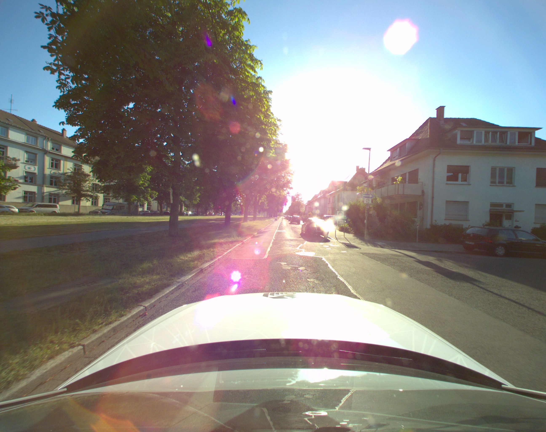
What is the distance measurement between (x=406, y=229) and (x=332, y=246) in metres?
7.70

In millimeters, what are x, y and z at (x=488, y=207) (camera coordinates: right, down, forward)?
(16349, -576, 15760)

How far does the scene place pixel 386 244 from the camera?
12756 millimetres

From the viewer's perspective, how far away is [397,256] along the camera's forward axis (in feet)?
26.9

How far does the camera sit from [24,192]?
3426 cm

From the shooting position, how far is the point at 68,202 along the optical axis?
41139mm

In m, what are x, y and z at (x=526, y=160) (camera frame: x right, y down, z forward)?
(19.16, -4.12, 15.71)

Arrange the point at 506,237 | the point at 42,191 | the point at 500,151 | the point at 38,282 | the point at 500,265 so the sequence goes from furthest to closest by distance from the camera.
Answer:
the point at 42,191
the point at 500,151
the point at 506,237
the point at 500,265
the point at 38,282

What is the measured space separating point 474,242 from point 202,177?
1584 centimetres

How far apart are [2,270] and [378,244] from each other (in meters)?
14.9

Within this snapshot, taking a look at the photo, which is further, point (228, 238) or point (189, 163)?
point (228, 238)

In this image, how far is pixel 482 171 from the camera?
621 inches

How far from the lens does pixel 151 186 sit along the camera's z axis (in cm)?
4303

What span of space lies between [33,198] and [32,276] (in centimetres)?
4895

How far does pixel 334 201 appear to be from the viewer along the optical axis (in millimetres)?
47575

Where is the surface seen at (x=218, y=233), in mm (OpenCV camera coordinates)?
(-3780, 1210, 13333)

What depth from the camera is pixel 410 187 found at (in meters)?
16.4

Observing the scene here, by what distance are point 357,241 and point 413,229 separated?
176 inches

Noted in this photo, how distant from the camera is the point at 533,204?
15697mm

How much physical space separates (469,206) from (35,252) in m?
24.0

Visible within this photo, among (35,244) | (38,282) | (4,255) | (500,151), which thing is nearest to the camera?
(38,282)

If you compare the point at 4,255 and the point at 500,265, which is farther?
the point at 500,265

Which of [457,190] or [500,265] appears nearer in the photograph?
[500,265]
